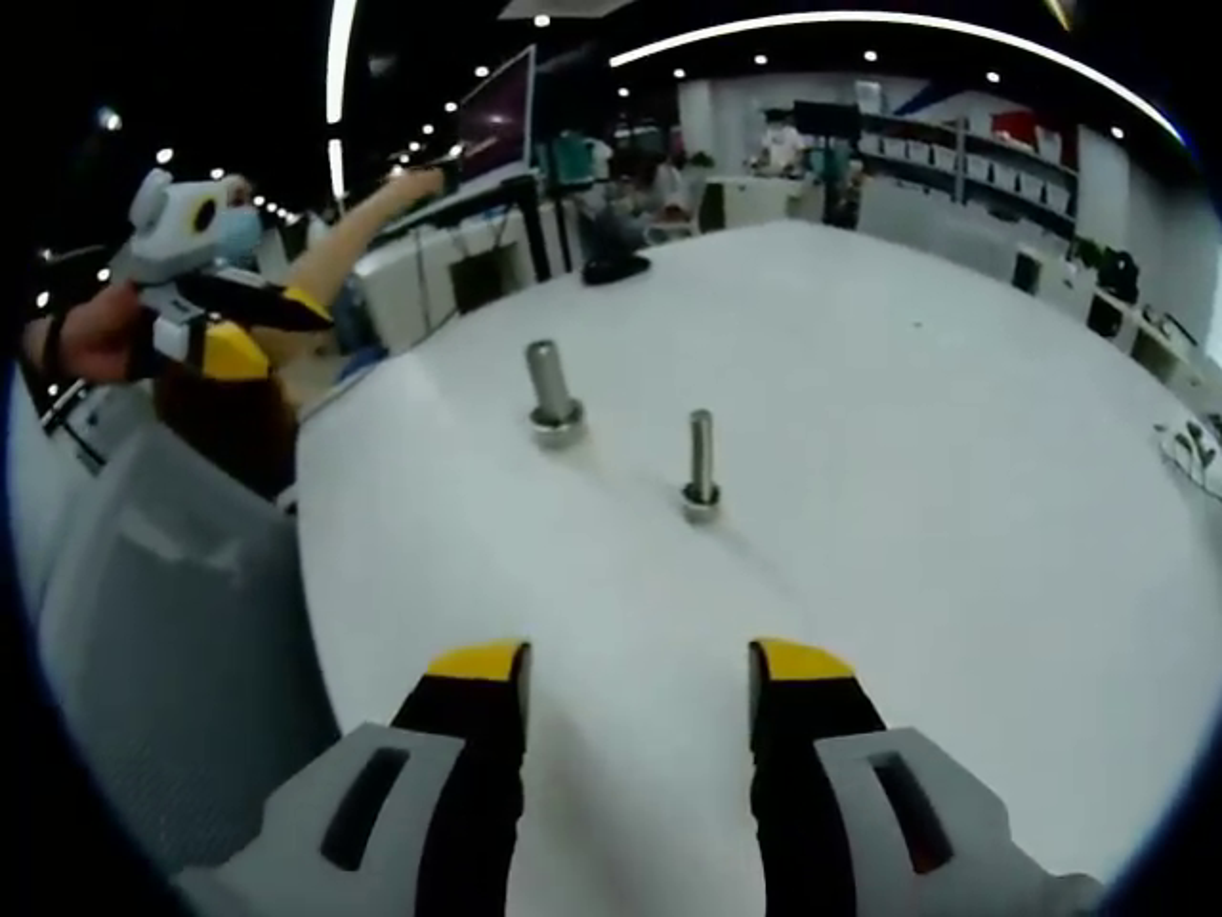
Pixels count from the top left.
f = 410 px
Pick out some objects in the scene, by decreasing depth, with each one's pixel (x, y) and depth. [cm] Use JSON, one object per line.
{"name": "white cabinet", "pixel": [747, 199], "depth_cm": 244.5}
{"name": "black computer mouse", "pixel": [600, 272], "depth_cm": 50.2}
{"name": "silver metal bolt", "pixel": [556, 419], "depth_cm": 25.4}
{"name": "silver metal bolt", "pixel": [701, 495], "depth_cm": 19.2}

